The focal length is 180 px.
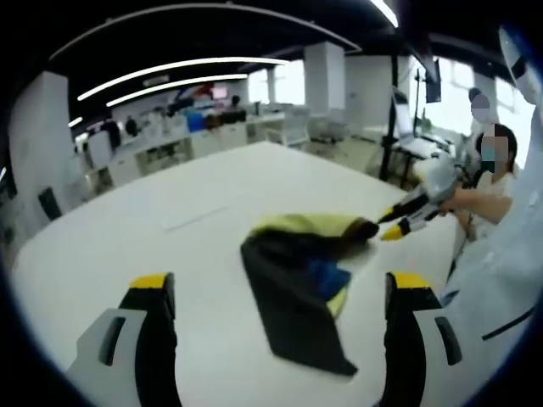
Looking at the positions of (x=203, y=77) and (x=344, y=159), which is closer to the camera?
(x=344, y=159)

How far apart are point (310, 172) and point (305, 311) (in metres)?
0.557

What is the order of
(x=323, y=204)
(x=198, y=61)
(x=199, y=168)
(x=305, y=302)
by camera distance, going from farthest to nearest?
(x=198, y=61)
(x=199, y=168)
(x=323, y=204)
(x=305, y=302)

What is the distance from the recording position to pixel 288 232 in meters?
0.348

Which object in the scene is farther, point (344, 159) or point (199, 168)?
point (344, 159)

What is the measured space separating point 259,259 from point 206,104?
19.585 ft

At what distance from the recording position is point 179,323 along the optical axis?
0.701ft

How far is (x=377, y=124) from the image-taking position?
381.1 cm

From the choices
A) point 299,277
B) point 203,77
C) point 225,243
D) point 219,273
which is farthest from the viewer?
point 203,77

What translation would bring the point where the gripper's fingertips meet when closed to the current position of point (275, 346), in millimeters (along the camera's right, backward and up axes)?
(-1, -65, -156)

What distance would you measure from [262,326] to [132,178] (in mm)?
2320

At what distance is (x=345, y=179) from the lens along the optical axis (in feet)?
2.121

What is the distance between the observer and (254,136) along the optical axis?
381.2cm

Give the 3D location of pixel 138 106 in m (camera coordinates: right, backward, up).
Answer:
(-4.676, -4.074, 3.105)

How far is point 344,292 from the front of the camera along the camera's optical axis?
258 mm

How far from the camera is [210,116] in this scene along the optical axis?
2.123 m

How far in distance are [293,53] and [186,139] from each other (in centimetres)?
437.9

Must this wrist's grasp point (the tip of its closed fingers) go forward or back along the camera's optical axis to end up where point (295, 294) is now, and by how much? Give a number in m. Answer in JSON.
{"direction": "forward", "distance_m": 0.130}

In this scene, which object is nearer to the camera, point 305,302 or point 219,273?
point 305,302

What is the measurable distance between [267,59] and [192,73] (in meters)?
2.593

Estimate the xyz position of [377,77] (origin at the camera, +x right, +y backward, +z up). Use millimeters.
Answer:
(2477, -3199, 3010)

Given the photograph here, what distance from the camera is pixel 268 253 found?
1.029ft

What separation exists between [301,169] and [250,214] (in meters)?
0.354

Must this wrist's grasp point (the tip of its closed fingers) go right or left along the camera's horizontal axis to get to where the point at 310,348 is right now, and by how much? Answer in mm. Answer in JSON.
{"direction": "right", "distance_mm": 48}

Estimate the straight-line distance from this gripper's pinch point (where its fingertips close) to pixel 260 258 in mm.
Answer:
193

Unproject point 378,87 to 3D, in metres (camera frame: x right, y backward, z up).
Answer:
(2.496, -3.320, 2.755)

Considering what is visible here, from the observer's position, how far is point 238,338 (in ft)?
0.673
